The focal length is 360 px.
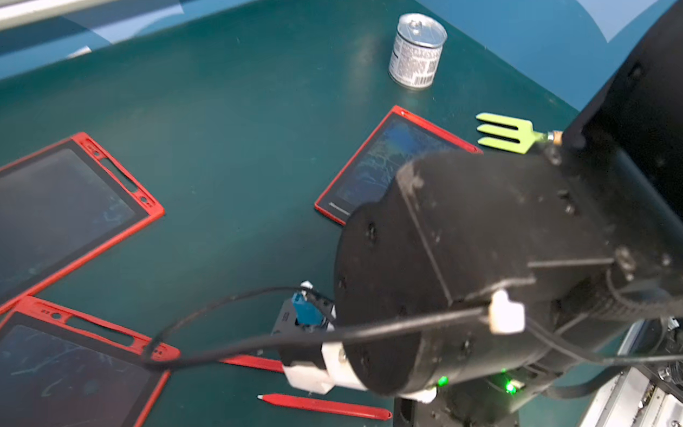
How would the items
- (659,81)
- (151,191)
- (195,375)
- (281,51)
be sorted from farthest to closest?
1. (281,51)
2. (151,191)
3. (195,375)
4. (659,81)

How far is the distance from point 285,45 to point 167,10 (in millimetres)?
165

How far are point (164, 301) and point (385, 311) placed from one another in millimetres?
303

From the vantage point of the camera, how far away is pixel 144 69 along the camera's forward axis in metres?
0.532

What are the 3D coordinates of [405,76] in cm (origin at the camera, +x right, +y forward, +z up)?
(9.9, 57.9, 18.4)

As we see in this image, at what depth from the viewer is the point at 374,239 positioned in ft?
0.328

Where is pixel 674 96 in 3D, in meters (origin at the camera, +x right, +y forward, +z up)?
(0.093, 0.101, 0.030)

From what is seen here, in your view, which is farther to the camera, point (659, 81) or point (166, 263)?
point (166, 263)

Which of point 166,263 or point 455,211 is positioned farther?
point 166,263

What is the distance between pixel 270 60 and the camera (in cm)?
57.9

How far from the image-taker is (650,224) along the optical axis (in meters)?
0.100

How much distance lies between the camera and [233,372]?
0.305 metres

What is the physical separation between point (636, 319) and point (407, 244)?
6.8 cm

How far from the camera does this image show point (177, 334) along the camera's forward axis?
32.1cm

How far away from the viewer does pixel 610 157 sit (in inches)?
4.54

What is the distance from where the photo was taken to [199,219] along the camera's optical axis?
1.306ft

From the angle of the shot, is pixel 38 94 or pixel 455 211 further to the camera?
pixel 38 94

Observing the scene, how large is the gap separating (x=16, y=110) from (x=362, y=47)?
0.448 metres

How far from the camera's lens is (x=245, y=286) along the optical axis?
35.7 cm

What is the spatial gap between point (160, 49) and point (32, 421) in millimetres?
450

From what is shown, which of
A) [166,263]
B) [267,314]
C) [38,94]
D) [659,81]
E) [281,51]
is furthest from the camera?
[281,51]

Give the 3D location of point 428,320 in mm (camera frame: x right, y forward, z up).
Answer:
(20, 77, -23)

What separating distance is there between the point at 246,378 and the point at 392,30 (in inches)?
23.07
